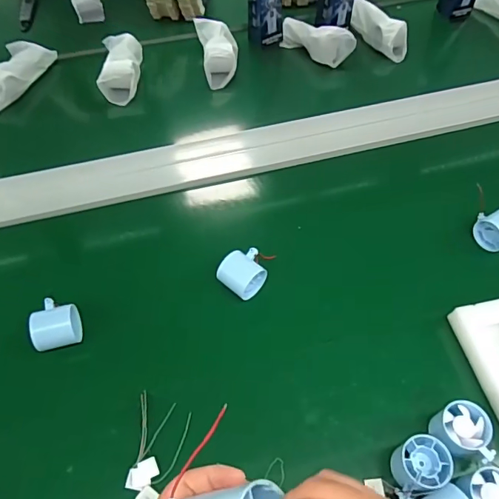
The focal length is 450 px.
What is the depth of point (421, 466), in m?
0.490
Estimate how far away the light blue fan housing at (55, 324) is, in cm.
61.4
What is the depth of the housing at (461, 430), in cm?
53.3
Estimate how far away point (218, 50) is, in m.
0.964
